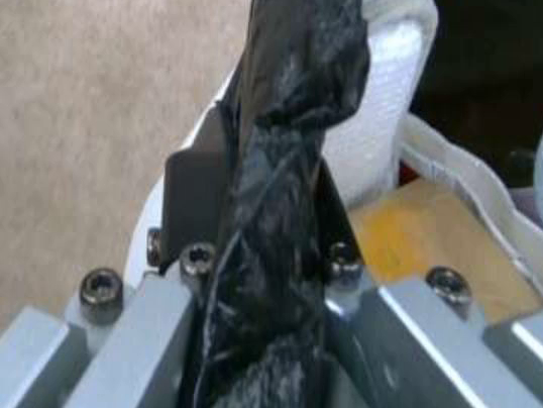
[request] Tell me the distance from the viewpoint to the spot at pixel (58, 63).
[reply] 55.4 centimetres.
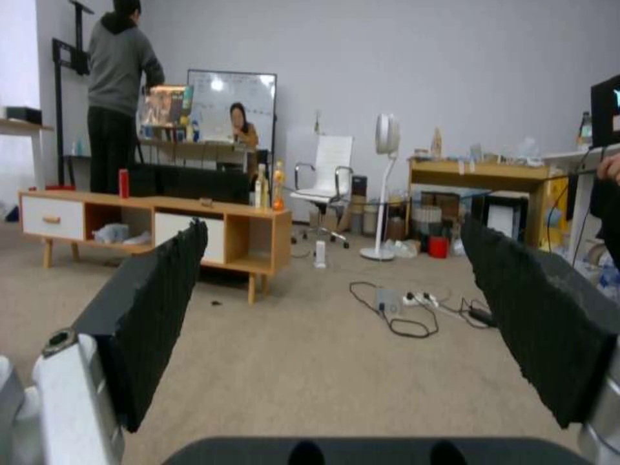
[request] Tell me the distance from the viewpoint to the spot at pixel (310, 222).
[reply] 415.0 centimetres.
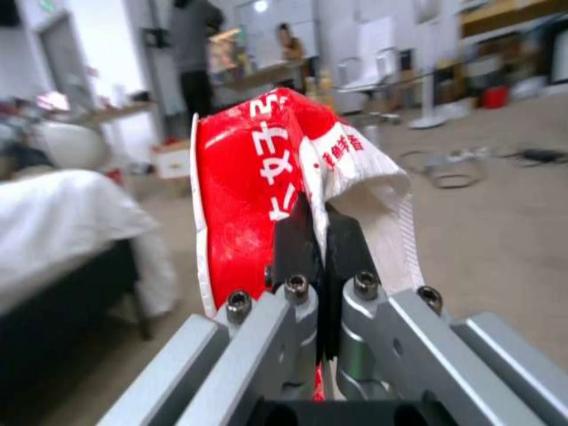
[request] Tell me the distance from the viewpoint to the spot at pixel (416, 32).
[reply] 394.4 centimetres.
